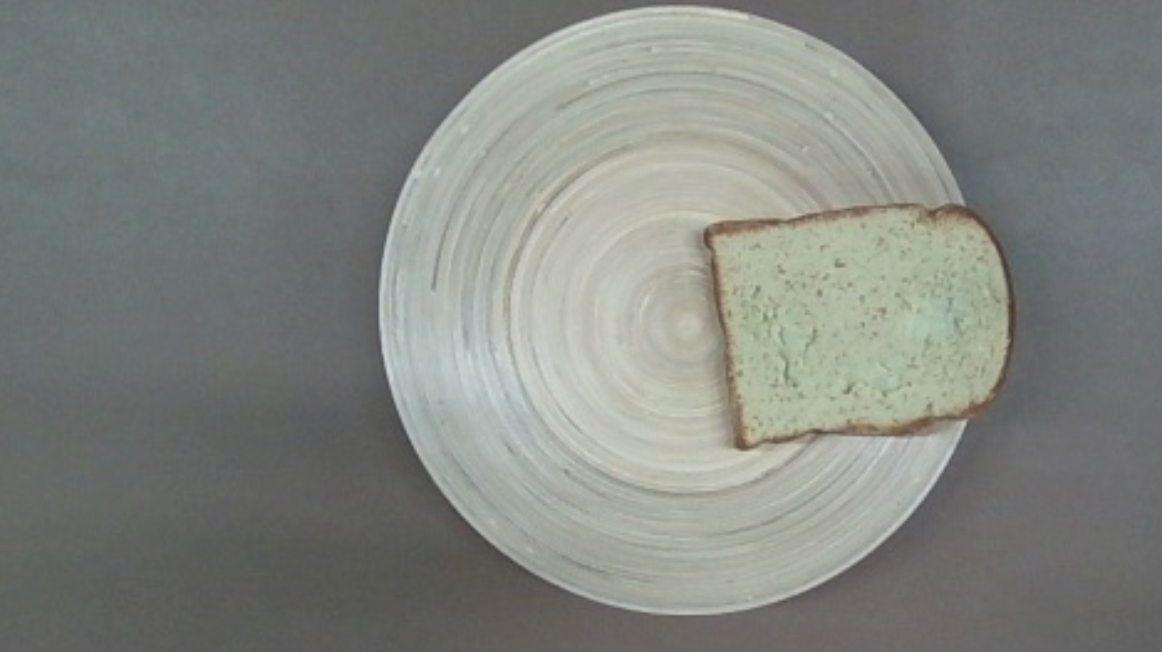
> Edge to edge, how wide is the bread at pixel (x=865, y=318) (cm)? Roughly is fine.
14 centimeters
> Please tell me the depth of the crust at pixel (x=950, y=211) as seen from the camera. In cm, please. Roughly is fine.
45 centimeters
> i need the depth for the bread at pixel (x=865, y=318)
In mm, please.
472 millimeters
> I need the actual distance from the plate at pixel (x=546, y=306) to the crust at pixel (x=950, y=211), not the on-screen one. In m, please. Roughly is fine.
0.21 meters
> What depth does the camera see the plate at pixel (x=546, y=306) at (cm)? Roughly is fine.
51 centimeters
